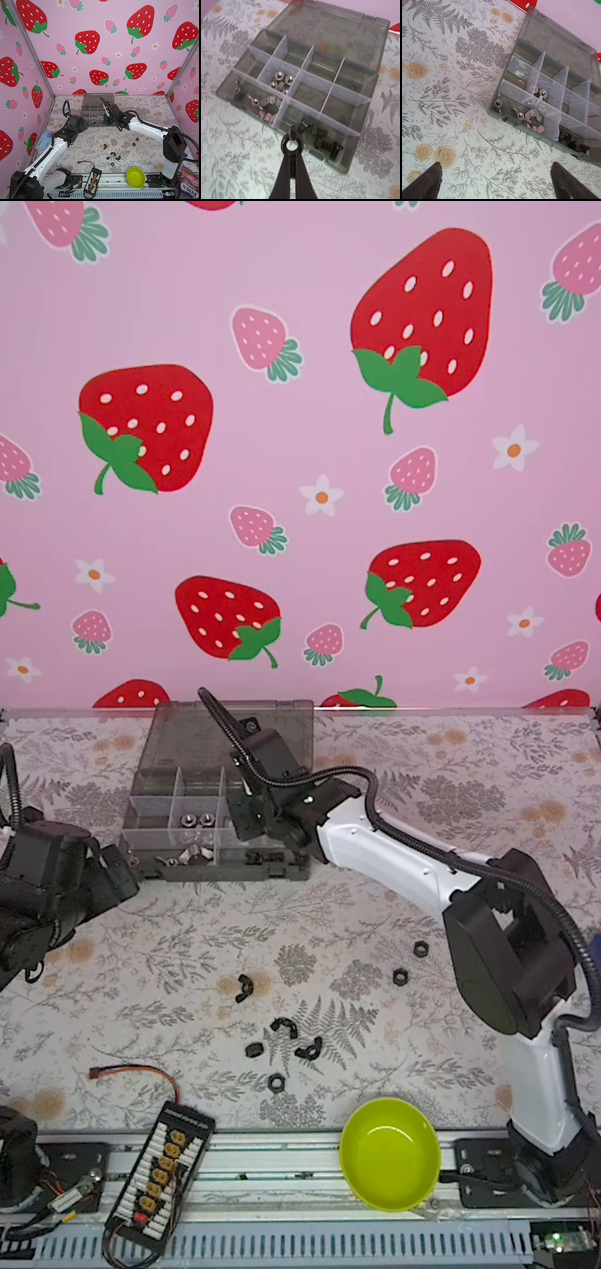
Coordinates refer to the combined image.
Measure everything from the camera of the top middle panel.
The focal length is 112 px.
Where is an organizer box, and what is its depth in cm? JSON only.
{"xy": [340, 166], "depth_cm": 19.3}
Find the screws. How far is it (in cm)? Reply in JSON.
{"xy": [320, 132], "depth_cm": 22.9}
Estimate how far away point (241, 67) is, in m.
0.283
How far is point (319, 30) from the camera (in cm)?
34.1
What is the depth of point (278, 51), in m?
0.271
